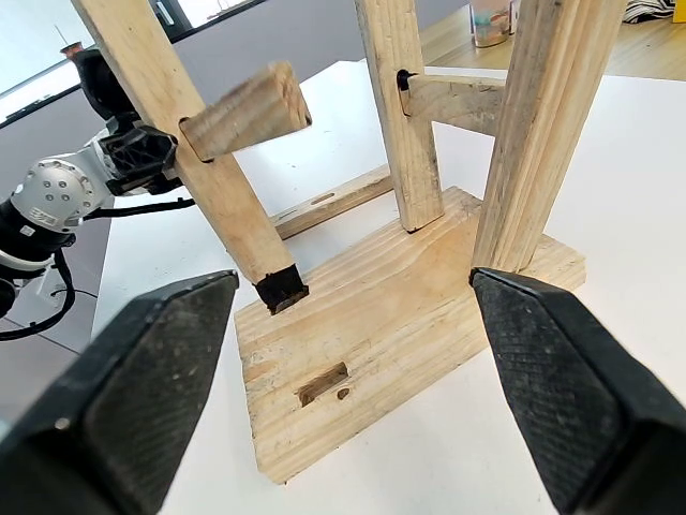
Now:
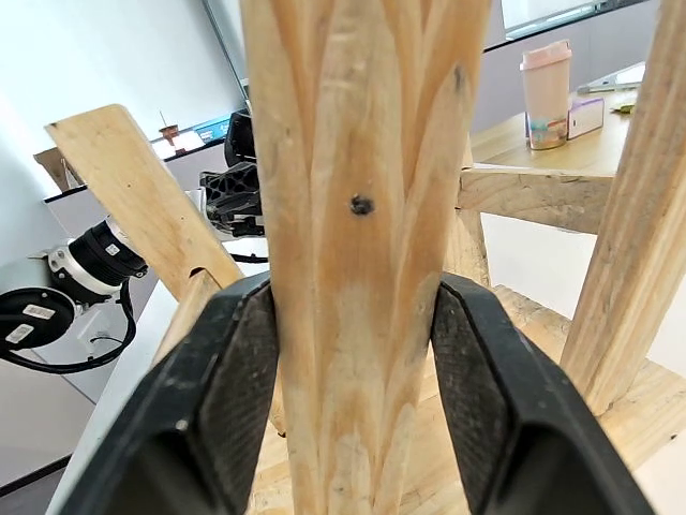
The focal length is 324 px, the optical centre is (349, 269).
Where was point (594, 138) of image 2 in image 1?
hidden
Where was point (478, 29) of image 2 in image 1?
out of view
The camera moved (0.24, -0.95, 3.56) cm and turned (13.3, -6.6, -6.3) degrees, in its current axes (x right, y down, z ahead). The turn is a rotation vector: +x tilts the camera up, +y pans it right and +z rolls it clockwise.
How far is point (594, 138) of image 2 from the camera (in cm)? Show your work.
Same point in image 1: hidden, so can't triangulate
Estimated depth ≈ 54.5 cm
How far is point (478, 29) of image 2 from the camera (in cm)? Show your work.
Same point in image 1: out of view, so can't triangulate
Estimated depth ≈ 6.3 cm
